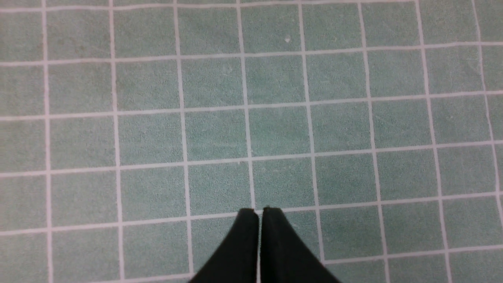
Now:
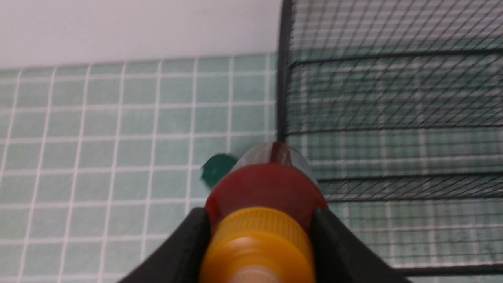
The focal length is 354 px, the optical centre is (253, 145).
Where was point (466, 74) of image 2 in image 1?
out of view
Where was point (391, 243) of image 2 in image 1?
out of view
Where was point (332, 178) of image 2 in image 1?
out of view
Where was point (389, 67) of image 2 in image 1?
out of view
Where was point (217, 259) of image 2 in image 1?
moved
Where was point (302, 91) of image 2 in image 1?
out of view
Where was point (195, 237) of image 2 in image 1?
on the gripper
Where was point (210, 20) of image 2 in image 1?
out of view
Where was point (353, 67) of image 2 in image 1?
out of view
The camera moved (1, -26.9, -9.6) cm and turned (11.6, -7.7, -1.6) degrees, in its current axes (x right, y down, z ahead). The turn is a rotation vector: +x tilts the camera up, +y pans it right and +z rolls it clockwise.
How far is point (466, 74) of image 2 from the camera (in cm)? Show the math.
In image 1: out of view, so can't triangulate
Depth by eye ≈ 46.4 cm
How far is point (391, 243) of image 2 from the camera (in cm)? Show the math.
In image 1: out of view, so can't triangulate
Depth by eye ≈ 41.2 cm
